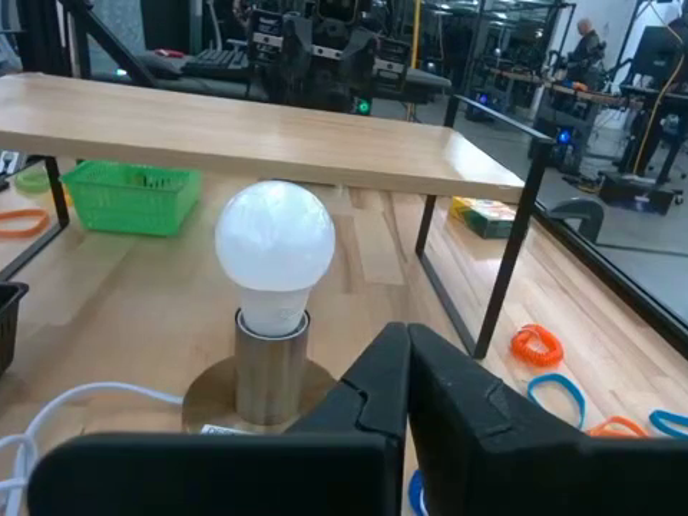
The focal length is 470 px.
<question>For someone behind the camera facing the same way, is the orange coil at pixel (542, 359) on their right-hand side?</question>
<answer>Yes.</answer>
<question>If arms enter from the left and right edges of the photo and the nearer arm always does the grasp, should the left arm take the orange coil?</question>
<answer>No.</answer>
